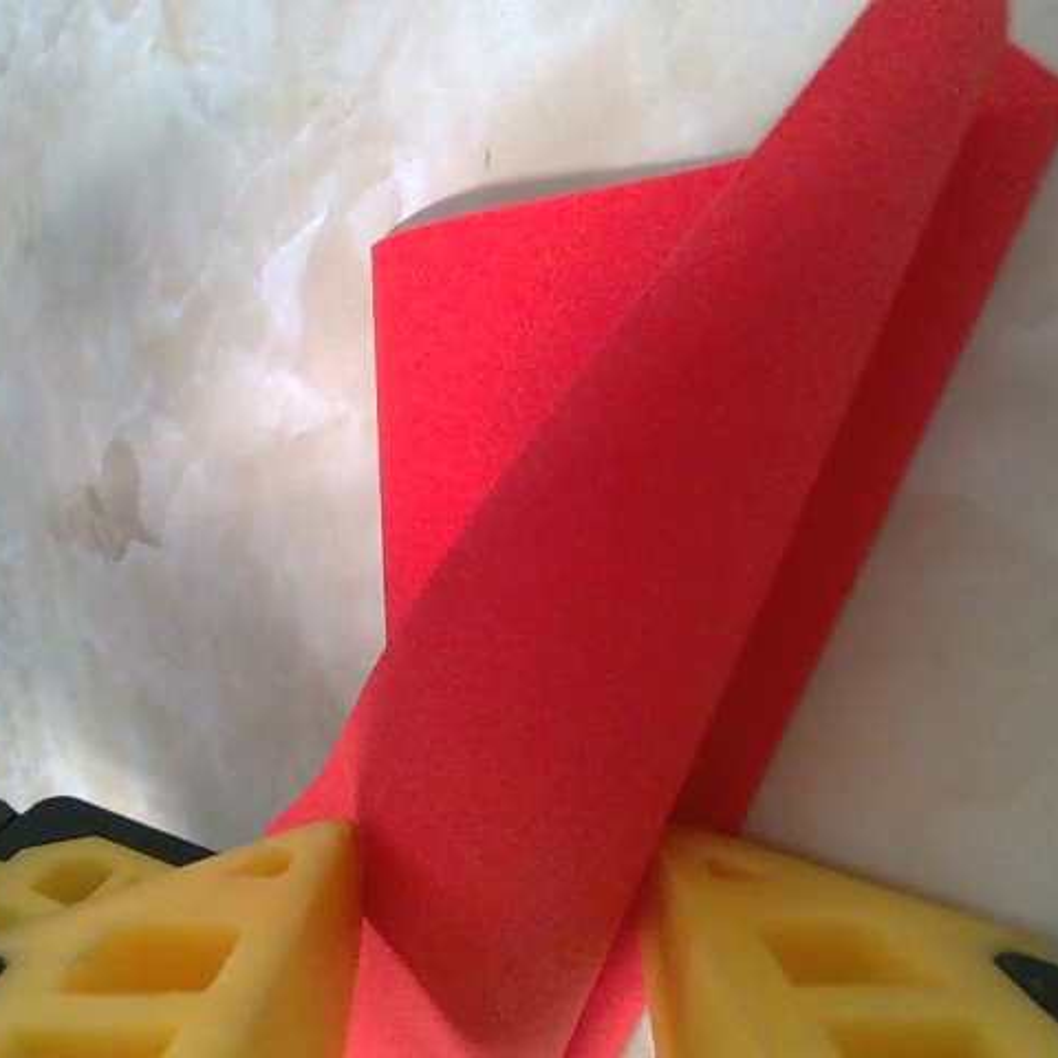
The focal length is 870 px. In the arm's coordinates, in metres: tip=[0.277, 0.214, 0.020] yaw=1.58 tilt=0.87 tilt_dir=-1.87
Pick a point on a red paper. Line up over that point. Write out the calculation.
Red paper: at (660, 391)
Going straight down, the gripper lands at: (506, 866)
Offset right in the image ~ 0.016 m
Offset up in the image ~ 0.051 m
Image right, in the arm's axes = (cos(yaw), sin(yaw)) = (cos(1.58), sin(1.58)) = (-0.009, 1.000)
Image up, in the arm's axes = (-sin(yaw), cos(yaw)) = (-1.000, -0.009)
Move = offset right * image right + offset up * image up = 0.016 * (-0.009, 1.000) + 0.051 * (-1.000, -0.009) = (-0.051, 0.016) m
Goal = tip + move = (0.277, 0.214) + (-0.051, 0.016) = (0.226, 0.230) m
Distance to move = sqrt((-0.051)**2 + 0.016**2) = 0.053 m
Already lined up (within 0.02 m)? 0.053 >= 0.02, so no
